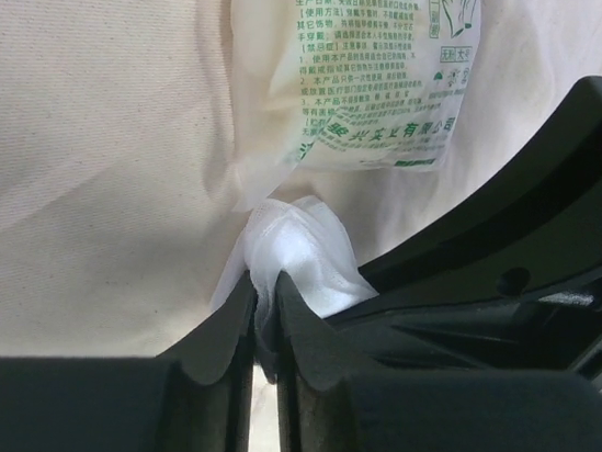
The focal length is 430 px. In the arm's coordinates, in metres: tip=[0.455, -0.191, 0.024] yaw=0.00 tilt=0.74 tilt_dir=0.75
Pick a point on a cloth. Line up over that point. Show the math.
Cloth: pixel (75, 225)
Spot straight below the gripper: (254, 276)
Offset right in the image ≈ -0.057 m
Offset up in the image ≈ 0.033 m
Image right, in the arm's axes = (cos(yaw), sin(yaw)) = (cos(0.00), sin(0.00)) = (1.000, 0.000)
Image up, in the arm's axes = (-sin(yaw), cos(yaw)) = (0.000, 1.000)
Move = offset right × image right + offset up × image up = -0.057 × (1.000, 0.000) + 0.033 × (0.000, 1.000) = (-0.057, 0.033) m
New position = tip + move = (0.455, -0.191) + (-0.057, 0.033) = (0.398, -0.158) m
Length of the move = √((-0.057)² + 0.033²) = 0.066 m
Lined up to begin with (within 0.02 m)? 0.066 ≥ 0.02, so no
